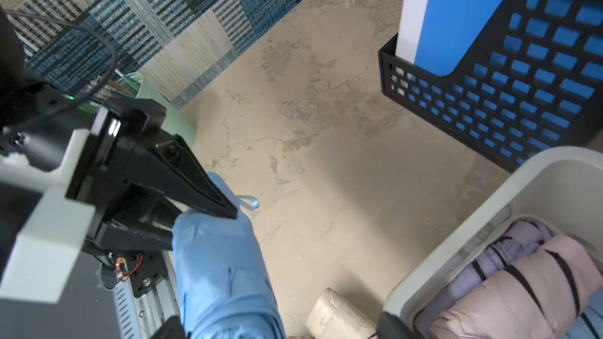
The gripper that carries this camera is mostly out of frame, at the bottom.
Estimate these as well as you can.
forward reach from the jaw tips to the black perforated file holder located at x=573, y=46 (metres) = 0.173
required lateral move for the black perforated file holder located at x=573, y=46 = right
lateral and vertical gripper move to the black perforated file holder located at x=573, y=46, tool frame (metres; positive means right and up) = (0.226, 0.076)
